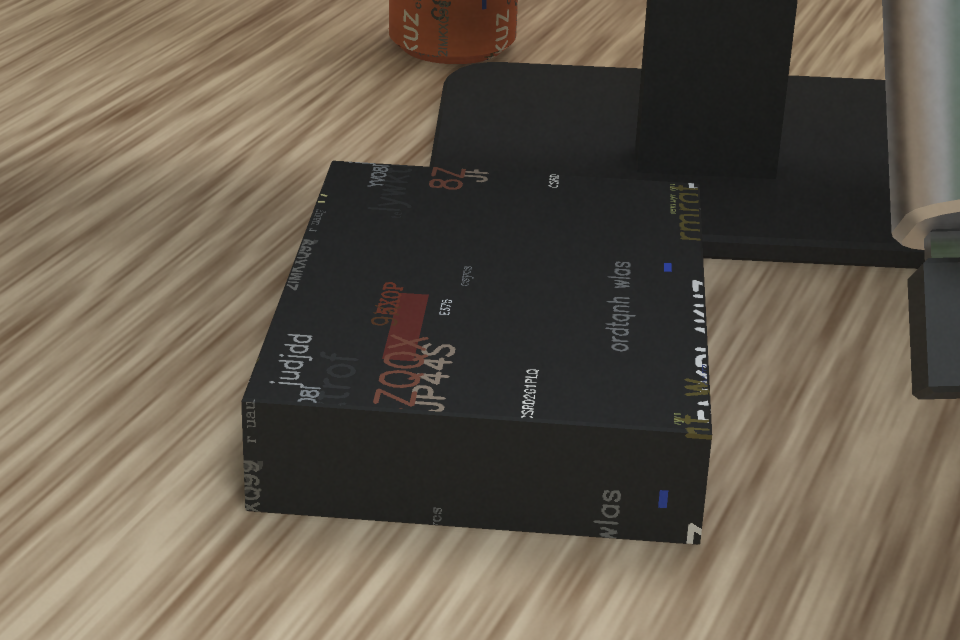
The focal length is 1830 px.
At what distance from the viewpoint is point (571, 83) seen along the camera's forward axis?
2.646 ft

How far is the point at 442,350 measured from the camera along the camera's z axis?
0.54 m

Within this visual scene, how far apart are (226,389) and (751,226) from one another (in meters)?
0.21

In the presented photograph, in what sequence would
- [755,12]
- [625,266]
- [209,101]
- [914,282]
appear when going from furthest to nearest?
[209,101] → [755,12] → [625,266] → [914,282]

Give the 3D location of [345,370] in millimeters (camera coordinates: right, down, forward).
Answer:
(-39, 15, 530)

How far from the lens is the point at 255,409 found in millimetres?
515

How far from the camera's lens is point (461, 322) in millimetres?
556

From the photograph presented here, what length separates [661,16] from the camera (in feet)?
2.28

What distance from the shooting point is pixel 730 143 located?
2.357ft

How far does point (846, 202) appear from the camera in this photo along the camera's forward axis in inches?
27.87

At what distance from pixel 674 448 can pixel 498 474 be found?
0.165ft

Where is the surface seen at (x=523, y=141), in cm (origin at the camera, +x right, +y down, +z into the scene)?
(1.8, -7.3, 74.9)

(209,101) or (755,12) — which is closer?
(755,12)

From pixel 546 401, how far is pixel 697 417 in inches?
1.68

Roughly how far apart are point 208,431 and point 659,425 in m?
0.15

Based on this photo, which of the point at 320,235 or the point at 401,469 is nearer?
the point at 401,469

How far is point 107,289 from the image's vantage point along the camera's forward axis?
64.9cm
